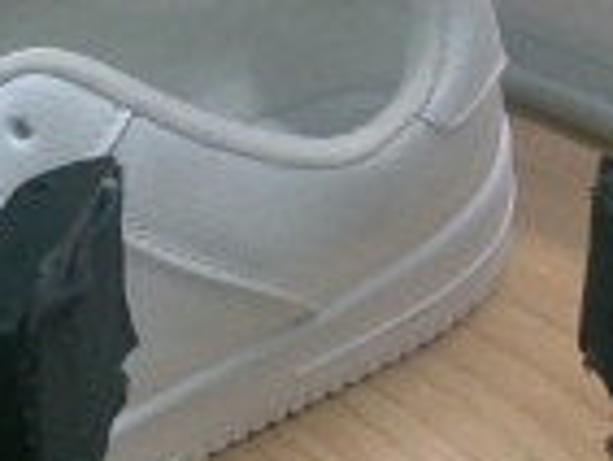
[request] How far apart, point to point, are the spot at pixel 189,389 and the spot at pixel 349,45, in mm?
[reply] 93 mm
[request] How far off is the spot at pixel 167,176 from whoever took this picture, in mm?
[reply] 167 mm
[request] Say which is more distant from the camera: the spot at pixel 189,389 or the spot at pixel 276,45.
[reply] the spot at pixel 276,45
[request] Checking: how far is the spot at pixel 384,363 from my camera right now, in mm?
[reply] 232 mm
